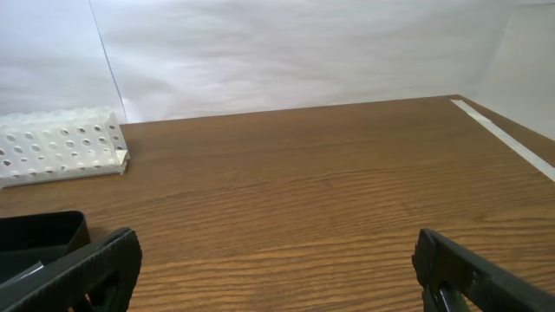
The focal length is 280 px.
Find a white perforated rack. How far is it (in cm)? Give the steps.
Position in the image: (61, 144)
Opposite edges: (57, 111), (65, 178)
Apparent size = √((65 − 57)² + (178 − 111)²) = 67 px
Actual size ≈ 10.1 cm
Depth = focal length × actual size / apparent size = 280 × 10.1 / 67 = 42.2 cm
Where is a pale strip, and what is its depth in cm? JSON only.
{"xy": [532, 159], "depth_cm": 44.6}
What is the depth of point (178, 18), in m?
0.51
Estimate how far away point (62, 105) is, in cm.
55.8
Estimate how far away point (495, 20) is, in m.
0.60
